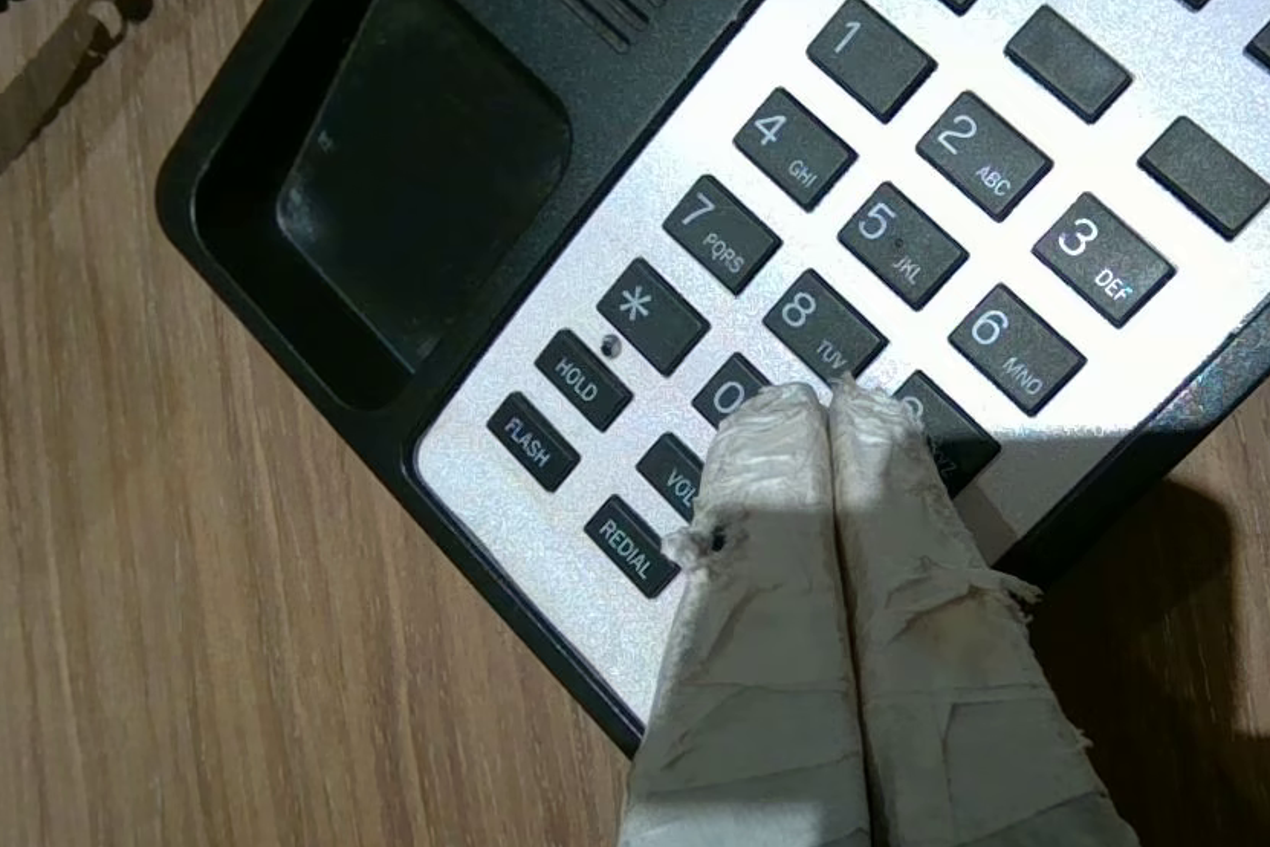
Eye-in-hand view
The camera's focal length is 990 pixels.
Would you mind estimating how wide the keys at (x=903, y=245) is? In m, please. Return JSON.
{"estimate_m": 0.010}

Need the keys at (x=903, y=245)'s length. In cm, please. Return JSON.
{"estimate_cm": 1.5}

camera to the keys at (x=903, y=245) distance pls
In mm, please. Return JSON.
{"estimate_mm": 132}

